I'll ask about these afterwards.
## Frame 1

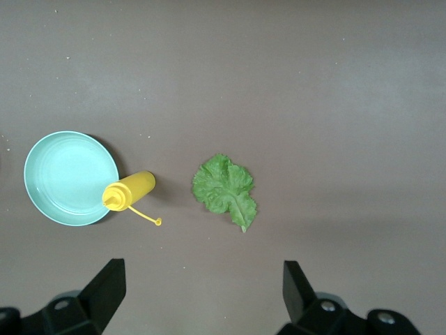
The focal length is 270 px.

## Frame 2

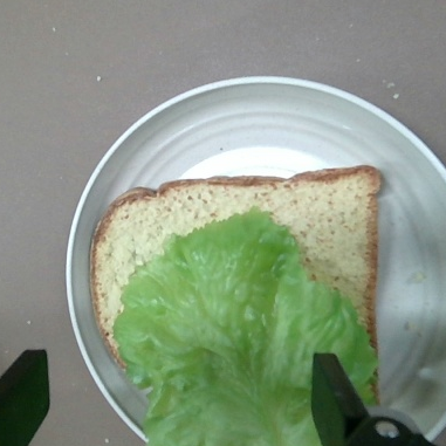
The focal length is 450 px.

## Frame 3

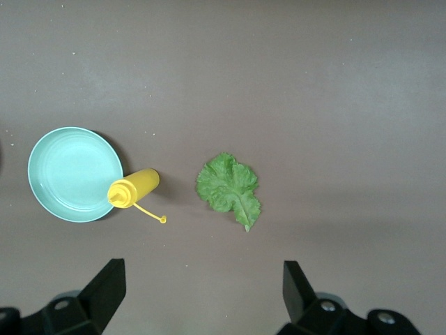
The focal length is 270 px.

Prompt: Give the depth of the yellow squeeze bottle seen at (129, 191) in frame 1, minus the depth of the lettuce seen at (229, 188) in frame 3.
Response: -0.12 metres

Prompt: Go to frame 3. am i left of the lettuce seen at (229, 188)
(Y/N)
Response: Y

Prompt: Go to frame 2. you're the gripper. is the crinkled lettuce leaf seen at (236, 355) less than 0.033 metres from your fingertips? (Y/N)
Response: Y

